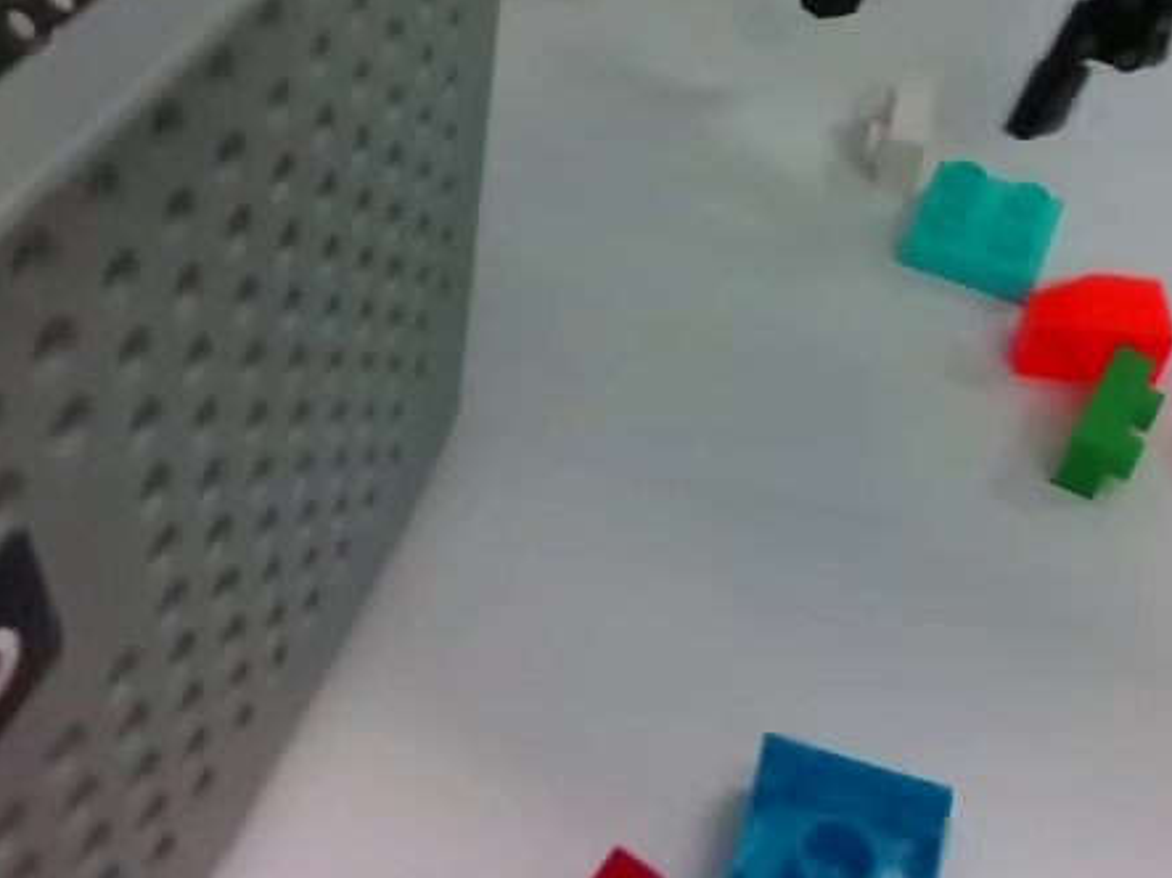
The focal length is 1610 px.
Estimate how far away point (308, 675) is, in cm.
25.0
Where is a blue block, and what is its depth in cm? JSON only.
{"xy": [842, 829], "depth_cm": 25.2}
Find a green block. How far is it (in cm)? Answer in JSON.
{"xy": [1107, 445], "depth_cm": 31.4}
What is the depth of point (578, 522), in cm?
30.0
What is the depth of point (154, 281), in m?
0.159
